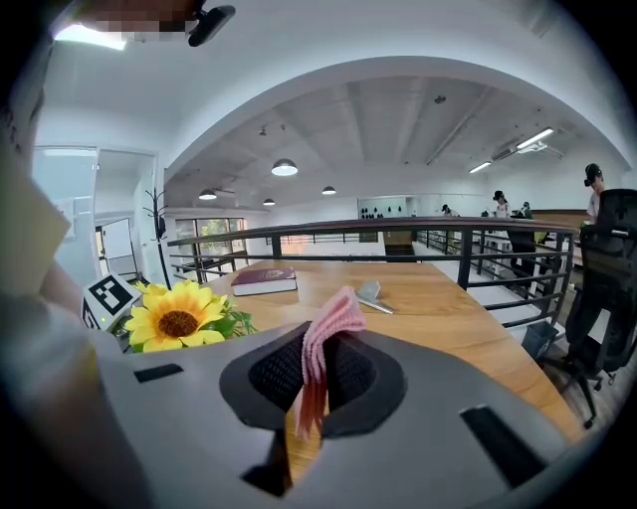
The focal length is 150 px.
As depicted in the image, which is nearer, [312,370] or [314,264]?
[312,370]

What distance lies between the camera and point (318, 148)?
13.967 feet

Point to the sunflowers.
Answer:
[179, 318]

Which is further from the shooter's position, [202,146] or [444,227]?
[202,146]

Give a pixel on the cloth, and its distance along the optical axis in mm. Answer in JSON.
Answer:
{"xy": [318, 350], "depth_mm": 78}

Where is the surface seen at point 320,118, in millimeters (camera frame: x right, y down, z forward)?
(58, -3178, 2939)

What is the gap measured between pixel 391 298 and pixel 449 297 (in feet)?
0.591

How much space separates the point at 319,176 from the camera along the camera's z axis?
5848 mm

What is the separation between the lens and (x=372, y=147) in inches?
164.44

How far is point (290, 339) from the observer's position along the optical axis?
0.257ft

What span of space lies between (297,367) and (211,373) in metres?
0.055

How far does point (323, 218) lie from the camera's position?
6.512 metres

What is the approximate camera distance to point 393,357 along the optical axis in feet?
0.182

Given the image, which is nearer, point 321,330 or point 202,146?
point 321,330

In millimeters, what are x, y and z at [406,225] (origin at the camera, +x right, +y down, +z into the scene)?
(491, -144, 768)

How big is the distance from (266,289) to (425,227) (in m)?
0.856

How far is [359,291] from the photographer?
43.6 centimetres

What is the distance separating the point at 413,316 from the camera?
1.005 ft

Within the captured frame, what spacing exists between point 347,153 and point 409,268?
5.287m
